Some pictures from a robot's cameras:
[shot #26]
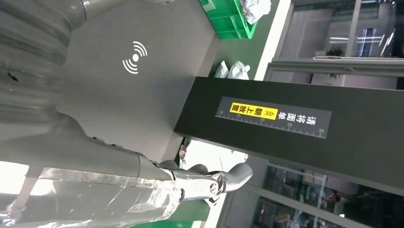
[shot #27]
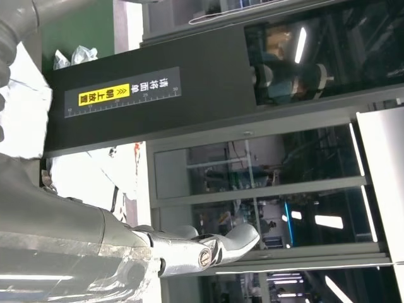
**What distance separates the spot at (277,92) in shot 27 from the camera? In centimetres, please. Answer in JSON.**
{"answer_cm": 38.1}

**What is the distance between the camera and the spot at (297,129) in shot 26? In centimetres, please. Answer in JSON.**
{"answer_cm": 34.9}

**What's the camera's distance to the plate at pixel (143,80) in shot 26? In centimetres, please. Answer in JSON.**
{"answer_cm": 38.0}

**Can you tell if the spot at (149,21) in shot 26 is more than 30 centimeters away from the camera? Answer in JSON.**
{"answer": true}

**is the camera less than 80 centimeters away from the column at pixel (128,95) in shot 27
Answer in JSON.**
{"answer": true}

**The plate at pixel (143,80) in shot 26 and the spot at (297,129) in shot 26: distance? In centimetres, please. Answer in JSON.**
{"answer_cm": 28.7}

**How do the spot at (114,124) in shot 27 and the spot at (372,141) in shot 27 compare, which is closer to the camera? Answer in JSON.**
{"answer": "spot at (114,124) in shot 27"}

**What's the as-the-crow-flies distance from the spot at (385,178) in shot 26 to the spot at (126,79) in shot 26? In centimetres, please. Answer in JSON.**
{"answer_cm": 41.0}

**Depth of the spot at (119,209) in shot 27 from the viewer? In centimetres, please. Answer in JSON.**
{"answer_cm": 67.9}

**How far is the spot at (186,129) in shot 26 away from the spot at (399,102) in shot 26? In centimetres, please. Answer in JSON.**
{"answer_cm": 36.2}

